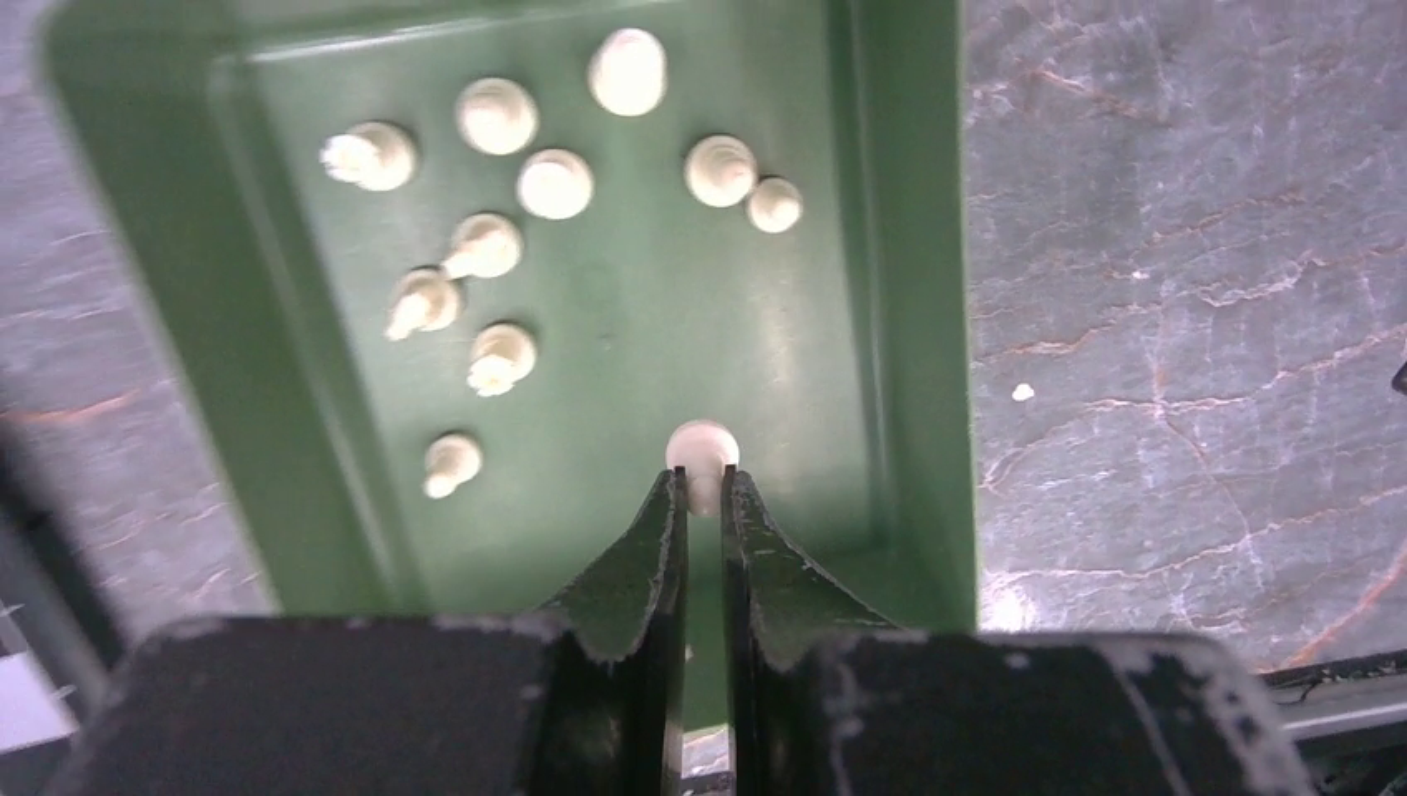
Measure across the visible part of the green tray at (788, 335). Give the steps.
Real span ≈ 18.4 cm
Edges: (160, 314), (963, 314)
Span in the image = 963 − 160 = 803 px
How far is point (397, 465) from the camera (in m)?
0.227
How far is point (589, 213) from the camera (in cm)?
21.0
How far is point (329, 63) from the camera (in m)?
0.188
